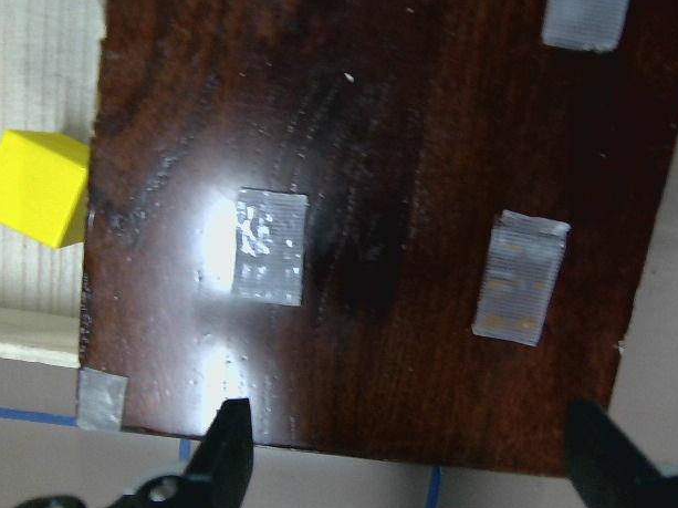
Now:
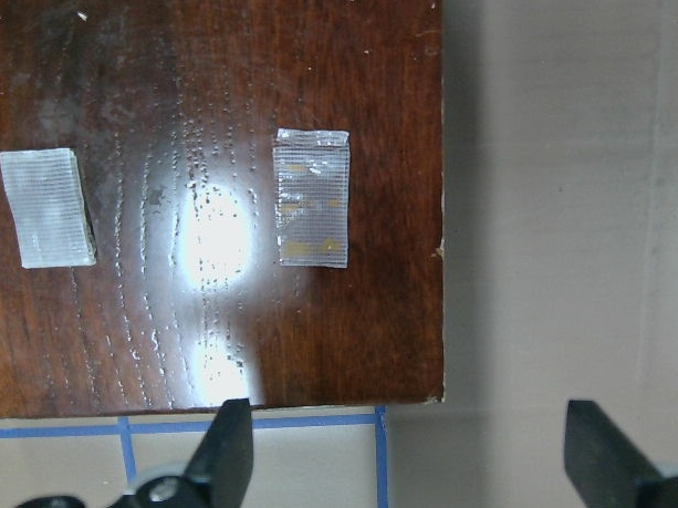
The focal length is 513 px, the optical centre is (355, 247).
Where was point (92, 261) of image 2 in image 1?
[297, 303]
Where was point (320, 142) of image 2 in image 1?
[540, 229]
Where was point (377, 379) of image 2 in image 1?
[535, 450]
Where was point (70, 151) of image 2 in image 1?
[305, 198]
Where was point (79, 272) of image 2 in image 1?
[281, 310]
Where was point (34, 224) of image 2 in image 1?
[252, 259]
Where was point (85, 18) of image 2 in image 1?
[351, 79]
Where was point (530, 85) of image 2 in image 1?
hidden
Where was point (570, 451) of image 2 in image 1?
on the gripper
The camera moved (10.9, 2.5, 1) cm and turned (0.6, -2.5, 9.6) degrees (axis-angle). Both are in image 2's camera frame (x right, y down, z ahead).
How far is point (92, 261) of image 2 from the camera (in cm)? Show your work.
Same point in image 1: (297, 303)
Lens distortion: small
Corrected for the turn = (297, 303) rotated by (-0.6, 2.5, -9.6) degrees = (330, 315)
Shift in x = 330 - 92 = 238 px
Pixels from centre = 330 - 355 = -25 px
Depth = (focal length * move right - pixels from centre * move ahead) / shift = (513 * 10.9 - (-25) * 1) / 238 = (5591.7 - (-25)) / 238 = 5616.7 / 238 = 23.6 cm
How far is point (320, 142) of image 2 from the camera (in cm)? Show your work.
Same point in image 1: (540, 229)
Lens distortion: small
Corrected for the turn = (540, 229) rotated by (-0.6, 2.5, -9.6) degrees = (560, 201)
Shift in x = 560 - 320 = 240 px
Pixels from centre = 560 - 355 = 205 px
Depth = (focal length * move right - pixels from centre * move ahead) / shift = (513 * 10.9 - 205 * 1) / 240 = (5591.7 - 205) / 240 = 5386.7 / 240 = 22.4 cm
